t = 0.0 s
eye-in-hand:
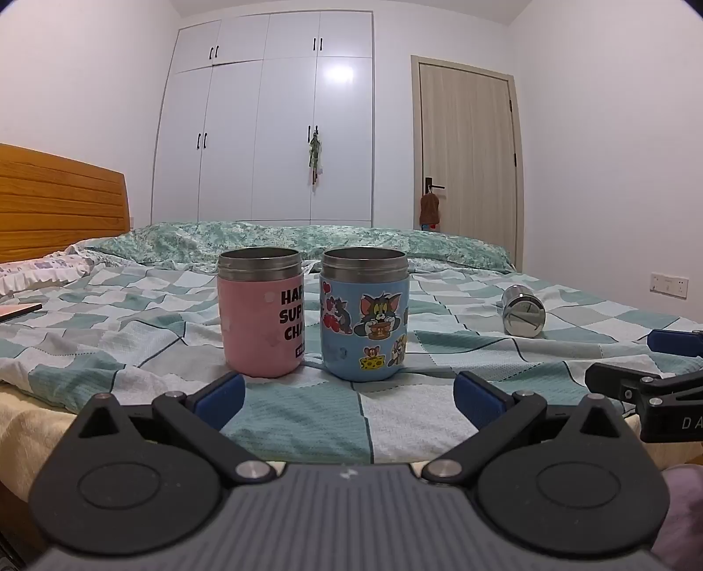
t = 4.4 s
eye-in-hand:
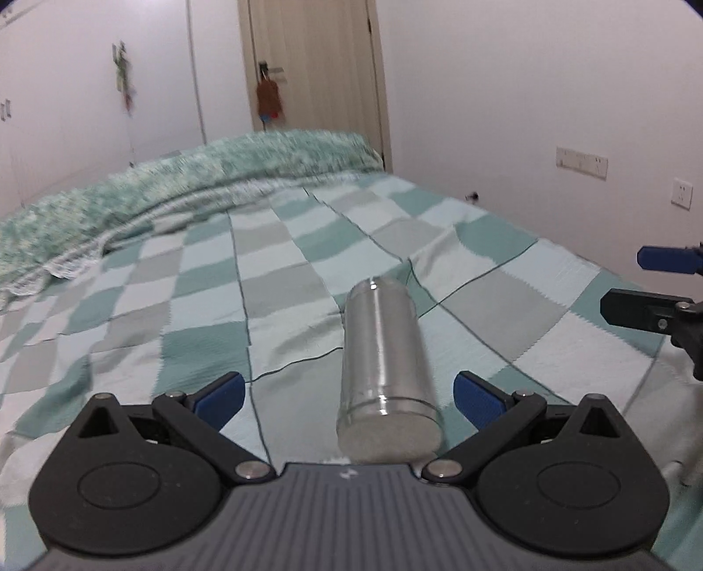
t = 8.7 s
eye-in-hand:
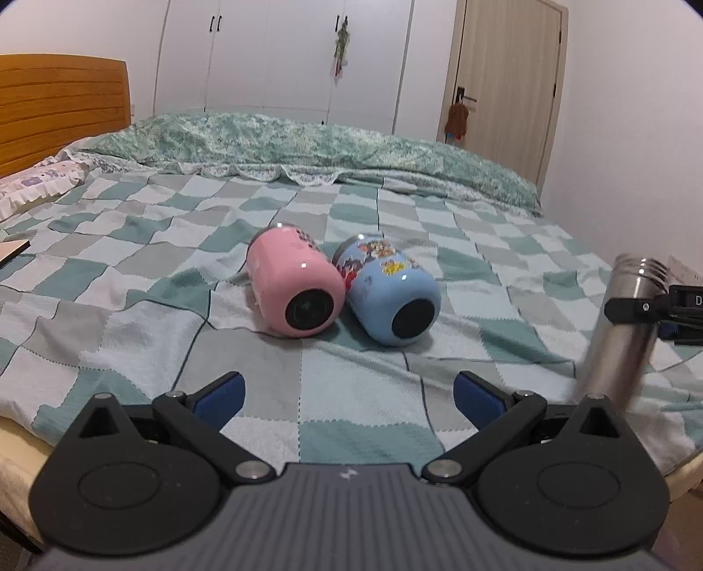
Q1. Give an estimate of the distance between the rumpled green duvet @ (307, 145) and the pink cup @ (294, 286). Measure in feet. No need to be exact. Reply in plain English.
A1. The 3D distance between the rumpled green duvet @ (307, 145) and the pink cup @ (294, 286) comes to 3 ft.

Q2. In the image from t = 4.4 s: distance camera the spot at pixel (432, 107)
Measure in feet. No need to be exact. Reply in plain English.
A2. Measured from the camera, the spot at pixel (432, 107) is 6 ft away.

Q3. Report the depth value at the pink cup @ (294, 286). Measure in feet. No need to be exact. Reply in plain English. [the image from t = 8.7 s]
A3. In camera coordinates, the pink cup @ (294, 286) has a depth of 1 ft.

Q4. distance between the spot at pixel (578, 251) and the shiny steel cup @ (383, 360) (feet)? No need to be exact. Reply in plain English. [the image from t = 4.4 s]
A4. A string stretched from the spot at pixel (578, 251) to the shiny steel cup @ (383, 360) would measure 5 ft.

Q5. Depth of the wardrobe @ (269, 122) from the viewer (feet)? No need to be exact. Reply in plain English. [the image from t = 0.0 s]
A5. The wardrobe @ (269, 122) appears at a camera distance of 7 ft.

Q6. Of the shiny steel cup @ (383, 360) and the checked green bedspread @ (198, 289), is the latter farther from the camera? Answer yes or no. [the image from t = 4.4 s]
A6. Yes

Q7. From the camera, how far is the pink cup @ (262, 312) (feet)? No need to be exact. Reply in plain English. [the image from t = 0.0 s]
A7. Seen from the camera, the pink cup @ (262, 312) lies at a depth of 1 ft.

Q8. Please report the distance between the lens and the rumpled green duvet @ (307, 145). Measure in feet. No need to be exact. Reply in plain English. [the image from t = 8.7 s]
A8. The depth at the rumpled green duvet @ (307, 145) is 3 ft.

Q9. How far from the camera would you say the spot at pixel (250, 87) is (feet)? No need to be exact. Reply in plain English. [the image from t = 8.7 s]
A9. The depth of the spot at pixel (250, 87) is 6 ft.

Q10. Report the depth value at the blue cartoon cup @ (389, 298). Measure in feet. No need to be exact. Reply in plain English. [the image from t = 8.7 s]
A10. Measured from the camera, the blue cartoon cup @ (389, 298) is 1 ft away.

